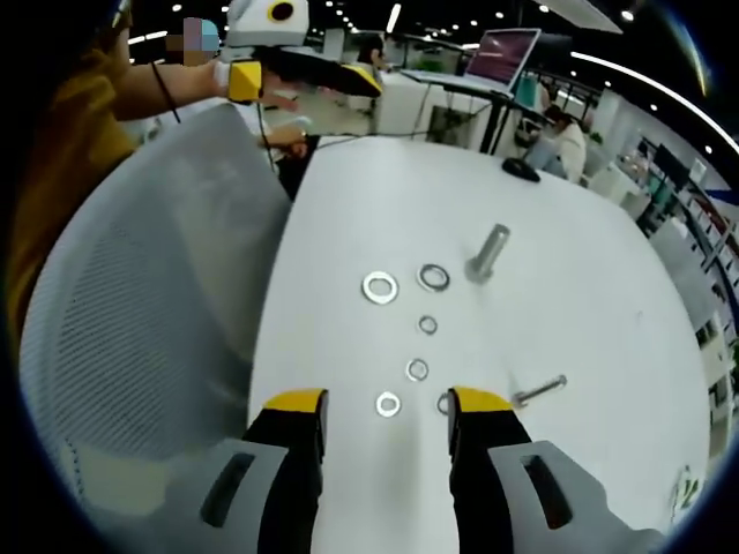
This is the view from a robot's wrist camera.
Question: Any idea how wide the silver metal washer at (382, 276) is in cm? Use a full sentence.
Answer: Side to side, the width of the silver metal washer at (382, 276) is about 3.4 centimetres.

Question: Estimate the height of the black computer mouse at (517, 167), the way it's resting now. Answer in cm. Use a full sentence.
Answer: As it sits, the black computer mouse at (517, 167) is 2.8 centimetres tall.

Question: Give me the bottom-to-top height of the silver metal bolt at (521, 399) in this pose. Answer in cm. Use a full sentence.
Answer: The silver metal bolt at (521, 399) rises 5.7 centimetres from the tabletop.

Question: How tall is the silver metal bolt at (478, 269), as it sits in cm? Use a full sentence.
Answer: As it sits, the silver metal bolt at (478, 269) is 6.6 centimetres tall.

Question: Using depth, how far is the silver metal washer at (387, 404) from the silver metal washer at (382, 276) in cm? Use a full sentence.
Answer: The silver metal washer at (387, 404) and the silver metal washer at (382, 276) sit about 12.3 centimetres from each other.

